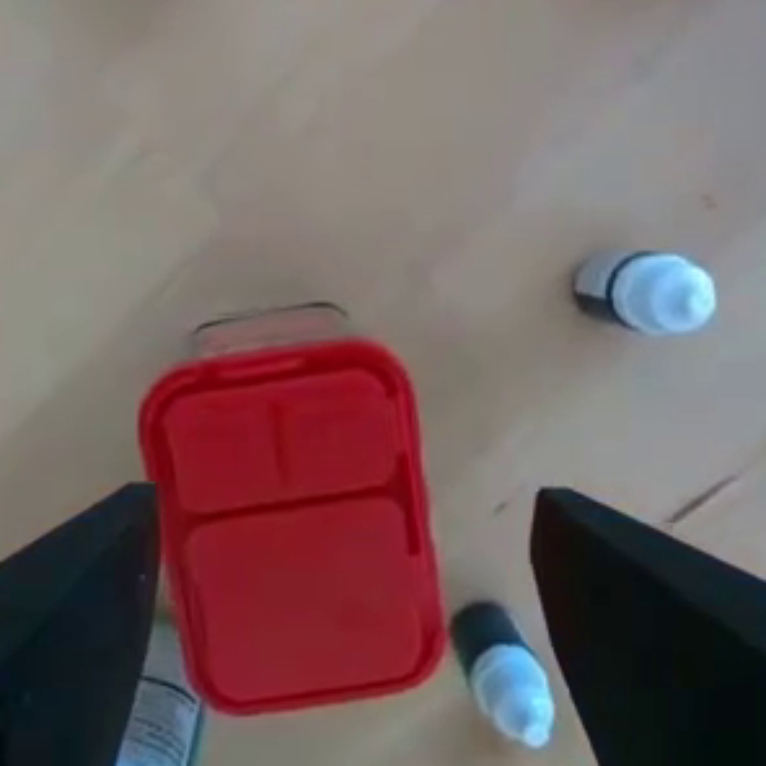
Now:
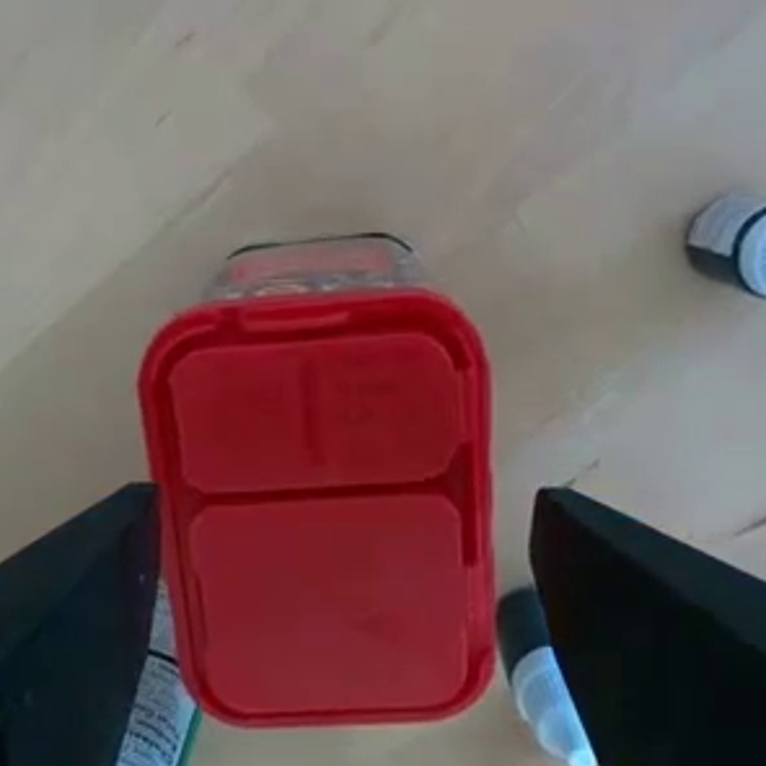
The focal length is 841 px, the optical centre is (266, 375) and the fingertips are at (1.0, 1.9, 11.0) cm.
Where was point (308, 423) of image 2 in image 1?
[276, 449]
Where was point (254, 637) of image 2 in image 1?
[247, 633]
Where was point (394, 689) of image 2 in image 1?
[363, 667]
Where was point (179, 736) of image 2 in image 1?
[185, 746]
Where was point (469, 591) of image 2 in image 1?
[415, 576]
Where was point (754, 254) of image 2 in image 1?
[623, 295]
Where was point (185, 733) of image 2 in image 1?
[188, 744]
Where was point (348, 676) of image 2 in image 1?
[324, 658]
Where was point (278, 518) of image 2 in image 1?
[258, 529]
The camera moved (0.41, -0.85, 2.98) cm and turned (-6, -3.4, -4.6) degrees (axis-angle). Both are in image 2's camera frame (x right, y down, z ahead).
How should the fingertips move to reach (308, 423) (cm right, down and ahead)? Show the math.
Same point in image 1: (276, 449)
Lens distortion: small
Without the rotation = (276, 449) rotated by (6, 3.4, 4.6) degrees = (323, 363)
Parallax in y = 363 - 423 = -60 px
Pixels from centre = 363 - 375 = -12 px
Depth = (focal length × move down - pixels from centre × move ahead) / parallax = (841 × (-0.85) - (-12) × 2.98) / (-60) = (-714.85 - (-35.76)) / (-60) = -679.09 / (-60) = 11.3 cm
Right of the camera = (x - centre x) × depth / focal length = (308 - 266) × 11.3 / 841 = 0.6 cm
Down from the camera = (y - centre y) × depth / focal length = (423 - 375) × 11.3 / 841 = 0.6 cm
Offset = (right, down, depth) - fingertips = (0.6, 0.6, 11.3) - (1.0, 1.9, 11.0) = (-0.4, -1.3, 0.3) cm
Is that point where the fingertips would close? maybe
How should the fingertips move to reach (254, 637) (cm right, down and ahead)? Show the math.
Same point in image 1: (247, 633)
Lens distortion: small
Without the rotation = (247, 633) rotated by (6, 3.4, 4.6) degrees = (280, 539)
Parallax in y = 539 - 637 = -98 px
Pixels from centre = 539 - 375 = 164 px
Depth = (focal length × move down - pixels from centre × move ahead) / parallax = (841 × (-0.85) - 164 × 2.98) / (-98) = (-714.85 - 488.72) / (-98) = -1203.57 / (-98) = 12.3 cm
Right of the camera = (x - centre x) × depth / focal length = (254 - 266) × 12.3 / 841 = -0.2 cm
Down from the camera = (y - centre y) × depth / focal length = (637 - 375) × 12.3 / 841 = 3.8 cm
Offset = (right, down, depth) - fingertips = (-0.2, 3.8, 12.3) - (1.0, 1.9, 11.0) = (-1.2, 1.9, 1.3) cm
Is that point where the fingertips would close? no
